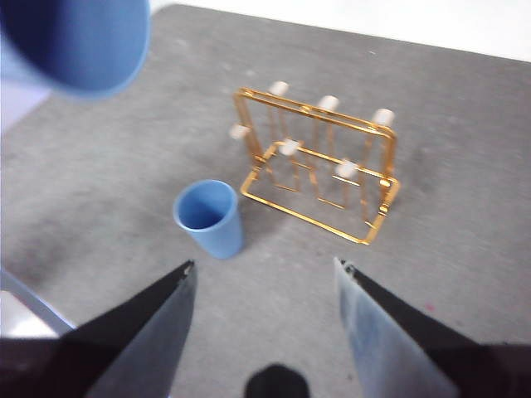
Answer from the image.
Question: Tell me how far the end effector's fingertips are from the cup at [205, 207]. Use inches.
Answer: 17.1 in

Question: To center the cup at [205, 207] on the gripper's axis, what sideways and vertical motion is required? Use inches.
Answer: left: 3.9 in / down: 5.5 in

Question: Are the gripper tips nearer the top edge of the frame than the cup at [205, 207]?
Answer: no

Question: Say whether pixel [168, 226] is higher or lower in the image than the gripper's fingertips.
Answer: higher

